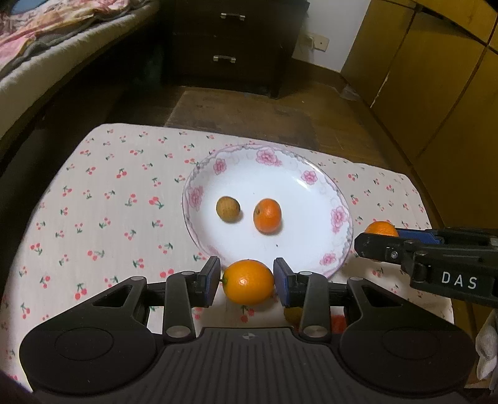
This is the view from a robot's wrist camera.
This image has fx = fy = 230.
Query: Does reaching the small orange @ (248, 279) with the camera take a longer move than reaching the brown round fruit @ (227, 206)?
Result: no
Query: If the screen darkens row by row starting at the bottom, which of the brown round fruit @ (227, 206) or the small orange @ (248, 279) goes dark first?
Result: the small orange
Query: In image coordinates where y increases downward, which object has the smaller y value: the small orange @ (248, 279) or the brown round fruit @ (227, 206)?
Result: the brown round fruit
